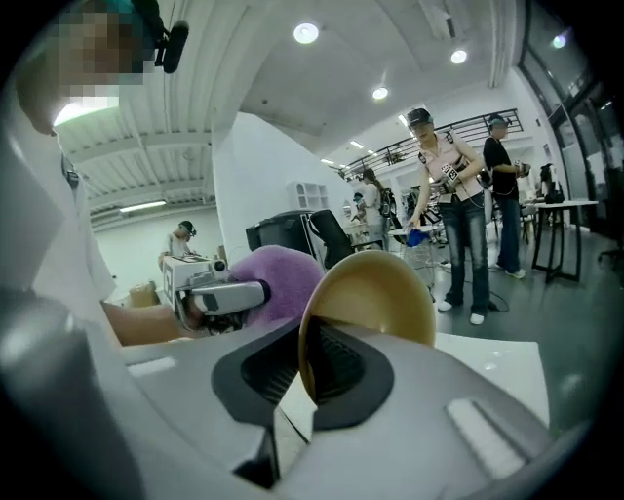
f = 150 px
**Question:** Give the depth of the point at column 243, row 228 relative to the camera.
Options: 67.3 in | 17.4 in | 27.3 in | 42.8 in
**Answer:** 67.3 in

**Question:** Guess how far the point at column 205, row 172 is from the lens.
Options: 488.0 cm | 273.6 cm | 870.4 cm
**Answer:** 273.6 cm

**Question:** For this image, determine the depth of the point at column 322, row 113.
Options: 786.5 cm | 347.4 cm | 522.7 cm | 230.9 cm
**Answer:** 522.7 cm

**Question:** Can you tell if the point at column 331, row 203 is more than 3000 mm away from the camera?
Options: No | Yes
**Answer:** Yes

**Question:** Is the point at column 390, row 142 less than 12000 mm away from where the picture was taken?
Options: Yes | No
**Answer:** Yes

